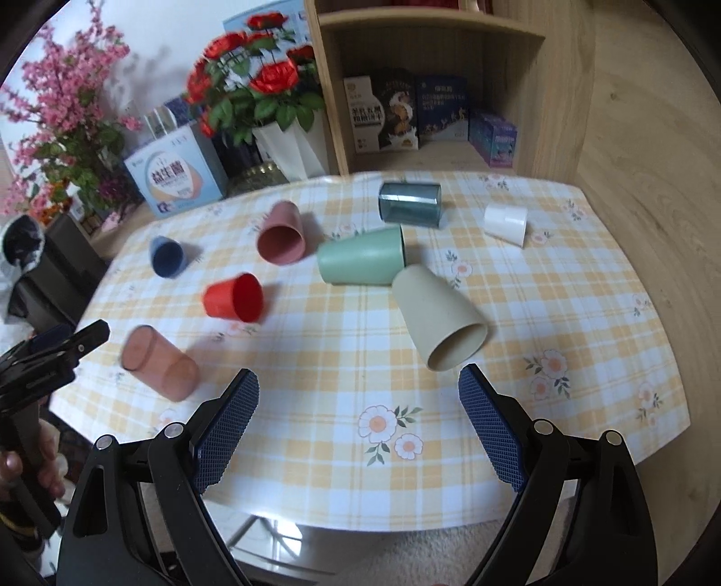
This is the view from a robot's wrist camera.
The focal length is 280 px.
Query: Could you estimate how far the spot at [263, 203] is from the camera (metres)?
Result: 0.533m
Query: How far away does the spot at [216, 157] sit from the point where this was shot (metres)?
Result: 0.608m
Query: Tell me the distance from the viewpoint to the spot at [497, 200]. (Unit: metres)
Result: 0.440m
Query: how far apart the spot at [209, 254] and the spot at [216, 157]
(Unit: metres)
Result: 0.350m
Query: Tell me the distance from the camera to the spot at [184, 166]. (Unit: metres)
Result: 0.562m
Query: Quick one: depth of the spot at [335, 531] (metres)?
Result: 0.191m
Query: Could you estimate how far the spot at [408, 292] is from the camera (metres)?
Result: 0.283m
